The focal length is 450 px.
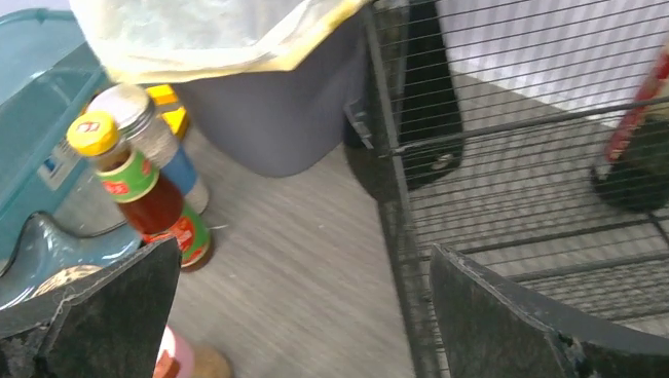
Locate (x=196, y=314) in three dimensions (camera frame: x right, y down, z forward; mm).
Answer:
(-131, 120, 411)

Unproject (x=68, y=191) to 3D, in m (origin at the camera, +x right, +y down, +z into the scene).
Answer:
(-0.313, 0.003, 0.504)

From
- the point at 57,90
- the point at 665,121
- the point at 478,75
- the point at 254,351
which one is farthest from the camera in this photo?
the point at 57,90

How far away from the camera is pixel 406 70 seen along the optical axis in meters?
0.355

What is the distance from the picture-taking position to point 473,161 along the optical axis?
47.7cm

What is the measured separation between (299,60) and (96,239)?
0.286m

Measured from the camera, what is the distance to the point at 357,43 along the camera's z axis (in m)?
0.417

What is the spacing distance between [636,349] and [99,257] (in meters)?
0.466

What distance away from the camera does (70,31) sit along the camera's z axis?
1.978 feet

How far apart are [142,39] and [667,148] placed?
1.244 ft

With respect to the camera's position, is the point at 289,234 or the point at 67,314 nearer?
the point at 67,314

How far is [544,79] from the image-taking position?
52.4 centimetres

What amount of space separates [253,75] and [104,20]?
0.383ft

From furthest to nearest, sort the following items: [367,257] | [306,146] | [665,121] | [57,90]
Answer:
[57,90], [306,146], [367,257], [665,121]

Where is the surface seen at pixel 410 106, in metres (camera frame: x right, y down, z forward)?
(0.064, -0.070, 0.383)

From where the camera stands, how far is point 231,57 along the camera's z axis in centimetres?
29.8

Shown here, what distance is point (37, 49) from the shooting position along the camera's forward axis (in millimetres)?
627

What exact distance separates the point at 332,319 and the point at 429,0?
0.271 m

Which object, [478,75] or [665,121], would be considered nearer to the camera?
[665,121]

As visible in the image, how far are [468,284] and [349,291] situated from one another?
0.303 metres

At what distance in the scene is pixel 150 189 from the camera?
0.342m

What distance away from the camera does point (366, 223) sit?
0.448 meters

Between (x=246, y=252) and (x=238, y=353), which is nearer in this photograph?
(x=238, y=353)
